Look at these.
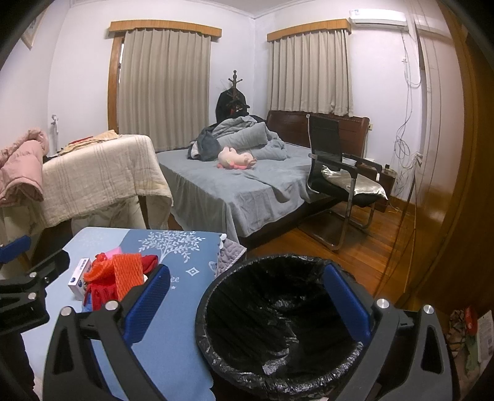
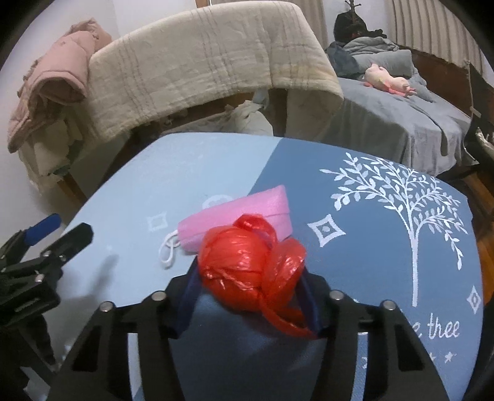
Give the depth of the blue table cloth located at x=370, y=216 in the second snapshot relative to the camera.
Looks like 15.1 cm.
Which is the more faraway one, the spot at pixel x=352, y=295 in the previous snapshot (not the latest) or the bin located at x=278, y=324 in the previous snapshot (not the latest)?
Farther: the bin located at x=278, y=324 in the previous snapshot (not the latest)
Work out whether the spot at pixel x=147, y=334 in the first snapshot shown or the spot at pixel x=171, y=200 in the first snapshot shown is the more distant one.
Probably the spot at pixel x=171, y=200 in the first snapshot shown.
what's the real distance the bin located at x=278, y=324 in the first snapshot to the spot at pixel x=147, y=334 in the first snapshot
It comes to 32.0 cm.
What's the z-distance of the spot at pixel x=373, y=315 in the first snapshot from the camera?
6.1 cm.
